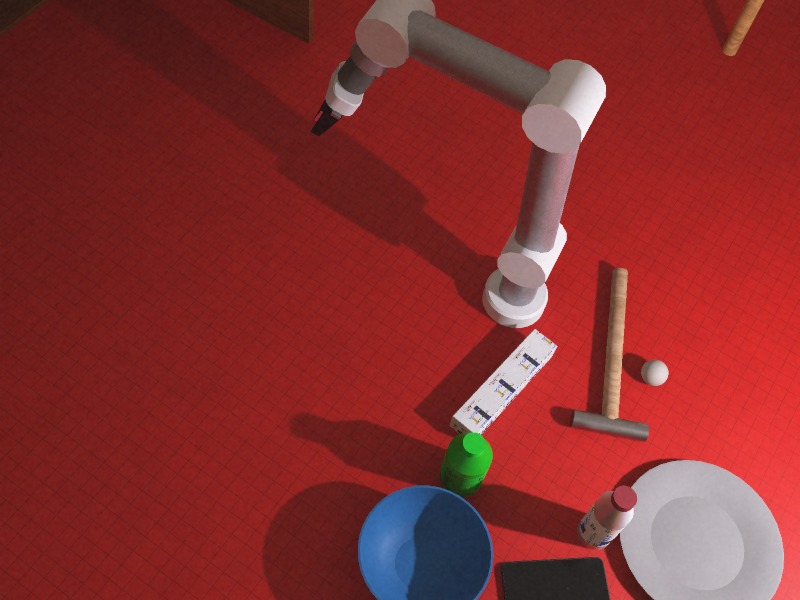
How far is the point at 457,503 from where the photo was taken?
1.258 metres

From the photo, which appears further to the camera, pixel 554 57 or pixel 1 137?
pixel 554 57

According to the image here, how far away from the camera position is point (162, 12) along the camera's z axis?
5.724 feet

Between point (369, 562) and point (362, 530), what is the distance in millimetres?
49

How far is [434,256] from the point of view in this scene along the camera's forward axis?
1519 millimetres

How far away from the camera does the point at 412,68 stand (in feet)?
5.662

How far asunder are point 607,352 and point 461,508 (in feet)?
1.162

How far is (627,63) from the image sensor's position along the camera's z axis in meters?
1.779

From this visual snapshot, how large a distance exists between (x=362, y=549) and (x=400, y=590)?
3.11 inches

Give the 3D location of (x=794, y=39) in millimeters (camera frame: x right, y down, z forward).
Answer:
(776, -512, 1852)

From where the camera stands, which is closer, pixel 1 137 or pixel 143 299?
pixel 143 299

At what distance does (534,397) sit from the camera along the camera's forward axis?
1405 mm

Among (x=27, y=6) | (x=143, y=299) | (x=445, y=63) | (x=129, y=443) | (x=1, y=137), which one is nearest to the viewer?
(x=445, y=63)

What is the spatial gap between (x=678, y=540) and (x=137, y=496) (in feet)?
2.450

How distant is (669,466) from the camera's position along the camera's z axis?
53.01 inches

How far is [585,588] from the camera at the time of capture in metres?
1.258

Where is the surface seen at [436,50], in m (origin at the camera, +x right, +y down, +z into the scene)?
(0.045, -0.306, 1.156)
